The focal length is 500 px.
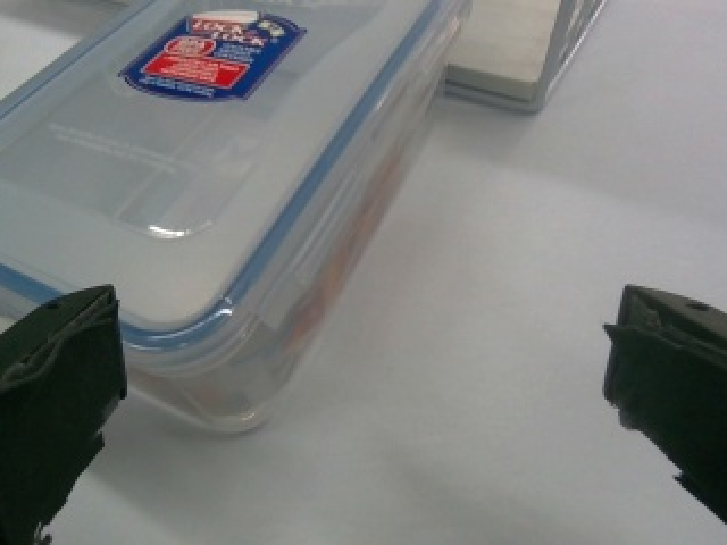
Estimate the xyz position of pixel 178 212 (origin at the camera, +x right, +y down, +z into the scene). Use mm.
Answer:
(-48, -16, 125)

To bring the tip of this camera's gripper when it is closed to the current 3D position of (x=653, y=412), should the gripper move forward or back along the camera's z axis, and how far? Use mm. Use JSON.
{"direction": "back", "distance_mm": 31}

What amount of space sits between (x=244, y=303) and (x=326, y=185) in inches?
1.58

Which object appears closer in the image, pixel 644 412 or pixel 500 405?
pixel 644 412

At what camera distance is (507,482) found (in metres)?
0.148

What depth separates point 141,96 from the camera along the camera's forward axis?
0.151 m

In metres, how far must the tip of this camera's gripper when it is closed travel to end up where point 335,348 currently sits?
0.066

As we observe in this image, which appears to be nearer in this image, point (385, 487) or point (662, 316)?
point (662, 316)

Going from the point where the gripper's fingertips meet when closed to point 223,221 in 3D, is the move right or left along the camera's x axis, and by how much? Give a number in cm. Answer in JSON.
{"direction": "left", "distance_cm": 3.4}

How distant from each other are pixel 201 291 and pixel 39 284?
41 millimetres

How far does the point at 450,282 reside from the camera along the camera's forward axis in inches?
7.47

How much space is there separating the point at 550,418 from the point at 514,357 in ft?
0.073

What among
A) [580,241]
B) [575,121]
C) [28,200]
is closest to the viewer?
[28,200]

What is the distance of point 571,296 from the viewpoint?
185 millimetres

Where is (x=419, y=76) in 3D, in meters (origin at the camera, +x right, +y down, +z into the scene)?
(0.018, -0.065, 0.166)

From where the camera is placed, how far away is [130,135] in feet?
0.463

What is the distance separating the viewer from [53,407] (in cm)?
6.3

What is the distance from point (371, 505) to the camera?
14.4cm

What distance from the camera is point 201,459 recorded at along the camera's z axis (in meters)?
0.152

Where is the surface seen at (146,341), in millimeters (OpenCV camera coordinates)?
(-48, 15, 105)

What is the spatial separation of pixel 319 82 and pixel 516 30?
15.7cm

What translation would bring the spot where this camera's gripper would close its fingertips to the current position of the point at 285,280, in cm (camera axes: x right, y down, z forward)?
(-1.8, -0.5, 0.6)

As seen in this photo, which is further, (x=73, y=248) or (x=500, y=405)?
(x=500, y=405)

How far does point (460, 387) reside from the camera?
16.6cm

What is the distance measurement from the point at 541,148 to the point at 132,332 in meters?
0.193

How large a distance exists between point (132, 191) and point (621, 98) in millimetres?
229

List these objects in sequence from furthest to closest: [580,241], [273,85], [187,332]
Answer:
[580,241] → [273,85] → [187,332]
